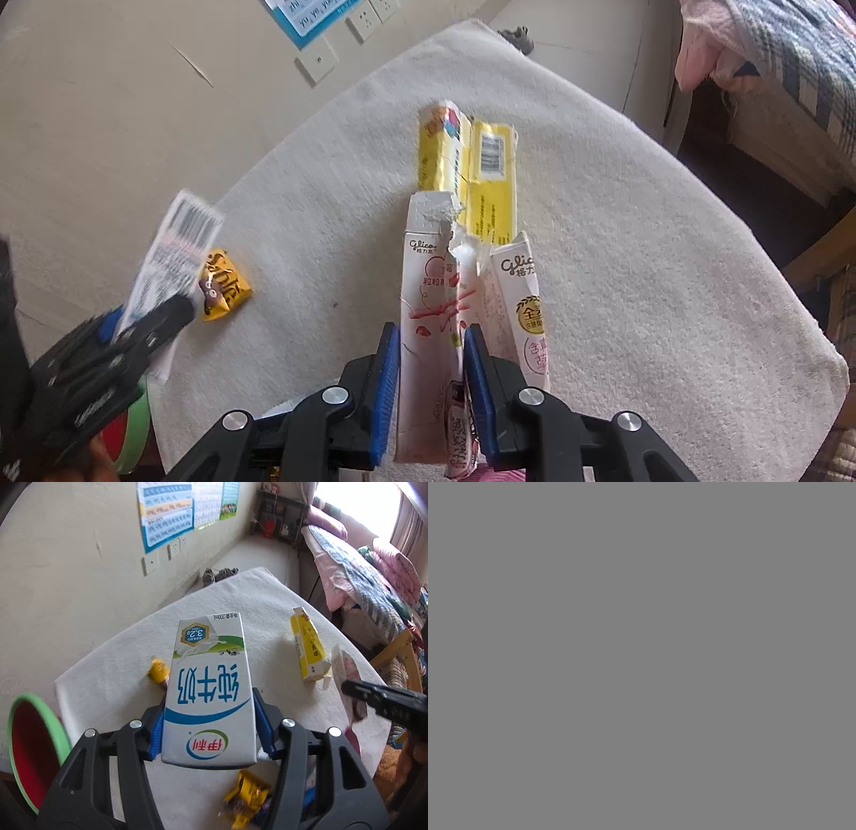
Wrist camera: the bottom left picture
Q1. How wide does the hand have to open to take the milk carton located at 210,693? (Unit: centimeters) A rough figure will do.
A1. Something like 5 centimeters.

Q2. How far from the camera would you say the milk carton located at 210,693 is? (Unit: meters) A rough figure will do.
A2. 0.09 meters, roughly.

